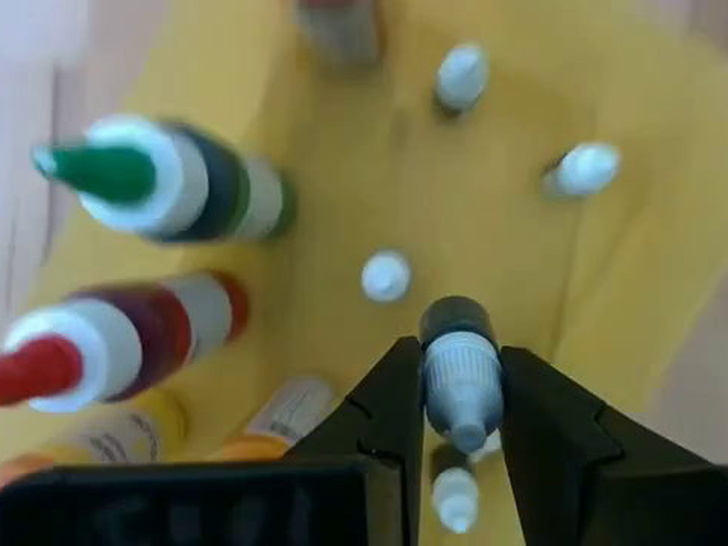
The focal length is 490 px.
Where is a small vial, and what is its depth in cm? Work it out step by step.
Location: (584, 173)
Edges: (565, 154), (600, 189)
Span in pixels = √((600 - 565)² + (189 - 154)²) = 49 px
Physical span ≈ 1.7 cm
Distance = focal length · physical span / span in pixels = 490 · 1.7 / 49 = 17.0 cm
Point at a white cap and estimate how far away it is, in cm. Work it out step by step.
Location: (384, 278)
Edges: (385, 251), (385, 301)
Span in pixels = 301 - 251 = 50 px
Physical span ≈ 1.9 cm
Distance = focal length · physical span / span in pixels = 490 · 1.9 / 50 = 18.6 cm
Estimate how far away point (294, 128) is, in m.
0.210
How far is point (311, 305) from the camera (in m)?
0.217
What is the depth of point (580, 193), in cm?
18.5
